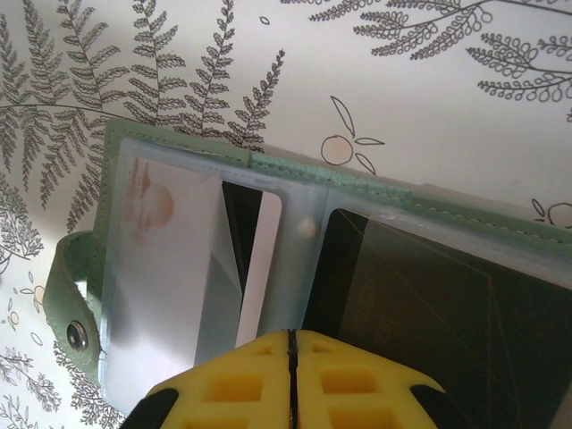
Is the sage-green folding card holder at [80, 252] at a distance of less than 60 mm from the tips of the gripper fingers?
No.
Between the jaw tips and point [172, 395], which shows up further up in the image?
The jaw tips.
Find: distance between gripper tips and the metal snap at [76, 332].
69 mm.
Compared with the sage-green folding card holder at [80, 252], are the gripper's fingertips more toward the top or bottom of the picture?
Bottom.
